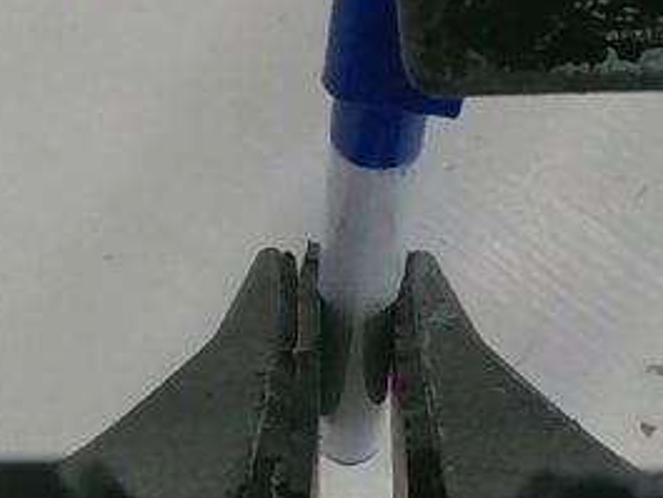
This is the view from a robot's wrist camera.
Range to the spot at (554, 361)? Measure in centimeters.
About 28.6 cm from the camera.
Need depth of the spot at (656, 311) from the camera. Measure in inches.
Maybe 11.4 in.
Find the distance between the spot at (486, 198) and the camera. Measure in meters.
0.296 m.
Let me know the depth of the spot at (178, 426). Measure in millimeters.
88 mm, roughly.
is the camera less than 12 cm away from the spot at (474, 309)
Nope
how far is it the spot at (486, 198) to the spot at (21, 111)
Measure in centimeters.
approx 12.9 cm
